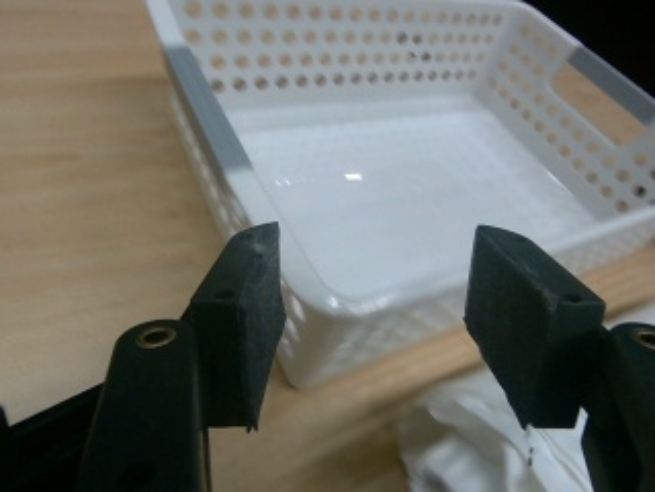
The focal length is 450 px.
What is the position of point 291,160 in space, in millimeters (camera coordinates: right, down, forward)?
(-22, -54, 281)

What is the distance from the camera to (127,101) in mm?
284

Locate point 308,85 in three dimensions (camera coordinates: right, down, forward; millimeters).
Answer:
(-13, -107, 297)

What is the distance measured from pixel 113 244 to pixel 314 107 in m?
0.163

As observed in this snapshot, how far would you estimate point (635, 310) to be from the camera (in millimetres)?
272

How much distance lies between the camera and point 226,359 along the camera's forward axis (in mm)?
73

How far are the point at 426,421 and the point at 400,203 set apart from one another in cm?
14.7

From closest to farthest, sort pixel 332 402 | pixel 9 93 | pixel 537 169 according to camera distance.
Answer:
pixel 332 402, pixel 9 93, pixel 537 169

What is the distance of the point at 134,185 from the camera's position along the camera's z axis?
0.795 feet

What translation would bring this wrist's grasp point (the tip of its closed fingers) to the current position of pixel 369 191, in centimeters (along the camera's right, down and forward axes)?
(1.5, -4.2, 16.7)

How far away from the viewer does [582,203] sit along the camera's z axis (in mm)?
324

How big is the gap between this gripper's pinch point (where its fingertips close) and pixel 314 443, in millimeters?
100

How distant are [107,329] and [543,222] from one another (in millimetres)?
272

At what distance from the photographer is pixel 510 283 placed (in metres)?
0.084

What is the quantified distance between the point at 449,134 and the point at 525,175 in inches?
2.54

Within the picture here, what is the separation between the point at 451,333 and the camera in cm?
22.8

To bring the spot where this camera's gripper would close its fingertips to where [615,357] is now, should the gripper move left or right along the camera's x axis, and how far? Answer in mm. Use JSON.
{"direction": "right", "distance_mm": 32}

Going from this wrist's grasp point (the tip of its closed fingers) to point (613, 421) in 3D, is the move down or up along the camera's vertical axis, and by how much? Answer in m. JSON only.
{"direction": "down", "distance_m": 0.020}

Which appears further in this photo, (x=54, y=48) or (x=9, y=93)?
(x=54, y=48)

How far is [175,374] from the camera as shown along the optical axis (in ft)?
0.199

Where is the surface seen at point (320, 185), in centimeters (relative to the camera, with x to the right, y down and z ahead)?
(-0.4, -3.7, 27.3)

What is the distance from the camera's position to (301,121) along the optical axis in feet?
1.002

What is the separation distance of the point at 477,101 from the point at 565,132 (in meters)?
0.079

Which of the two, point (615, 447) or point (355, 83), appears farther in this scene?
point (355, 83)

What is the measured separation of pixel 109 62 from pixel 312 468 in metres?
0.287

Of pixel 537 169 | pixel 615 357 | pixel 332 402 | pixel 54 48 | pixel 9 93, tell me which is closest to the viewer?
pixel 615 357
